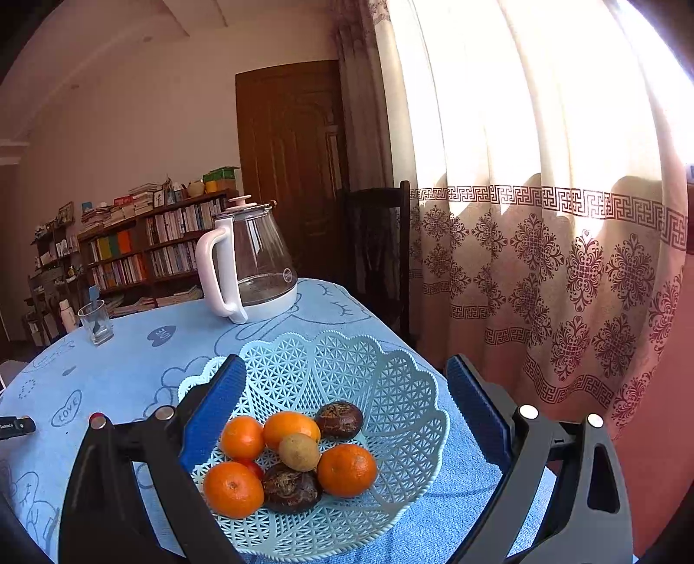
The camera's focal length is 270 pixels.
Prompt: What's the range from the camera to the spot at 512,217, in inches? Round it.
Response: 22 inches

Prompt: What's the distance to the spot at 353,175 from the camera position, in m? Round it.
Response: 1.63 metres

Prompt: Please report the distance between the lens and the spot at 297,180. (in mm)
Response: 1893 millimetres

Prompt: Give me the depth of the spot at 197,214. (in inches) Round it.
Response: 66 inches

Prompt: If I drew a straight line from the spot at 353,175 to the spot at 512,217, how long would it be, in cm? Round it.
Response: 125 centimetres

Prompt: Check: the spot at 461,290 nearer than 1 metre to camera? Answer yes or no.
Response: yes

